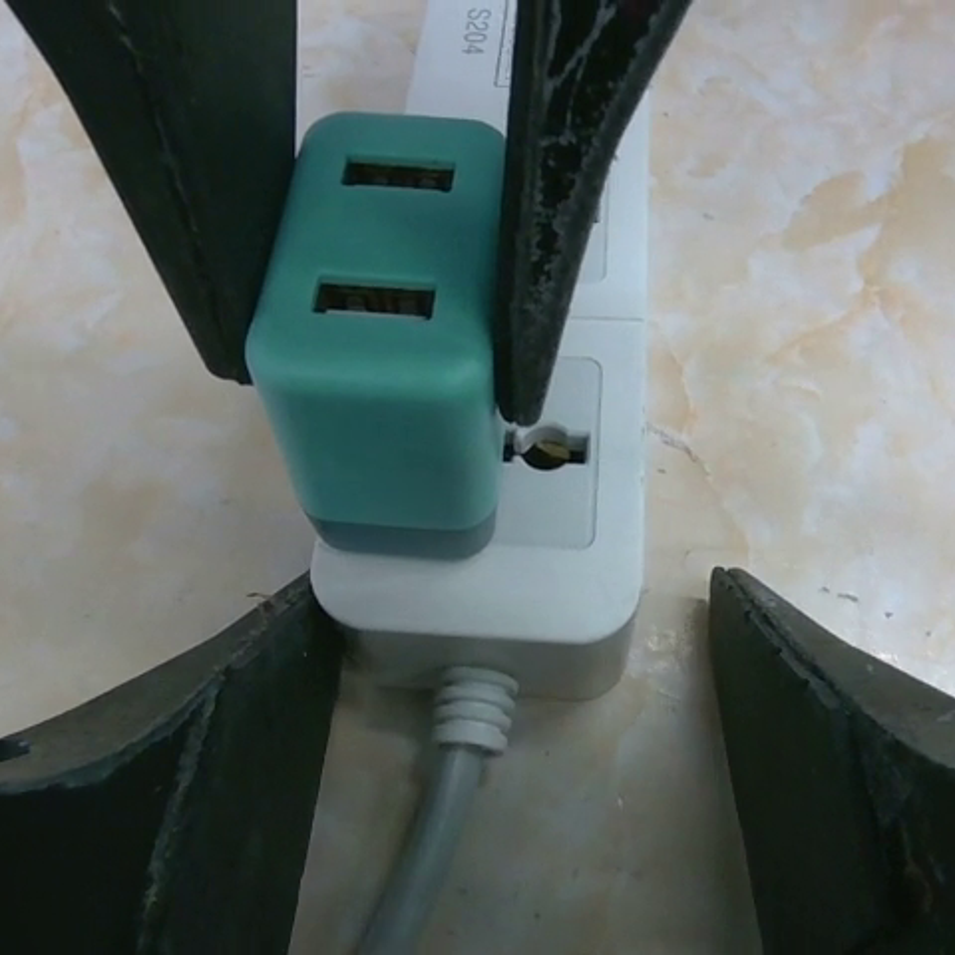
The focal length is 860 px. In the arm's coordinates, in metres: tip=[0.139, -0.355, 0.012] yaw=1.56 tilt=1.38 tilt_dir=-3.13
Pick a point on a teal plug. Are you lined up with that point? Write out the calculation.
Teal plug: pixel (371, 327)
Going straight down, the gripper lands at: (523, 588)
Error right in the image ≈ -0.010 m
Error up in the image ≈ 0.000 m
Image right, in the arm's axes = (cos(yaw), sin(yaw)) = (cos(1.56), sin(1.56)) = (0.011, 1.000)
Image up, in the arm's axes = (-sin(yaw), cos(yaw)) = (-1.000, 0.011)
Move = error right × image right + error up × image up = -0.010 × (0.011, 1.000) + 0.000 × (-1.000, 0.011) = (0.000, -0.010) m
New position = tip + move = (0.139, -0.355) + (0.000, -0.010) = (0.139, -0.365) m
Length of the move = √(0.000² + (-0.010)²) = 0.010 m
Lined up (within 0.02 m)? 0.010 < 0.02, so yes
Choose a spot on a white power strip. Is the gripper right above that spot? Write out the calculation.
White power strip: pixel (524, 611)
Going straight down, the gripper lands at: (523, 588)
Error right in the image ≈ 0.002 m
Error up in the image ≈ -0.014 m
Image right, in the arm's axes = (cos(yaw), sin(yaw)) = (cos(1.56), sin(1.56)) = (0.011, 1.000)
Image up, in the arm's axes = (-sin(yaw), cos(yaw)) = (-1.000, 0.011)
Move = error right × image right + error up × image up = 0.002 × (0.011, 1.000) + (-0.014) × (-1.000, 0.011) = (0.014, 0.002) m
New position = tip + move = (0.139, -0.355) + (0.014, 0.002) = (0.153, -0.353) m
Length of the move = √(0.014² + 0.002²) = 0.014 m
Lined up (within 0.02 m)? 0.014 < 0.02, so yes
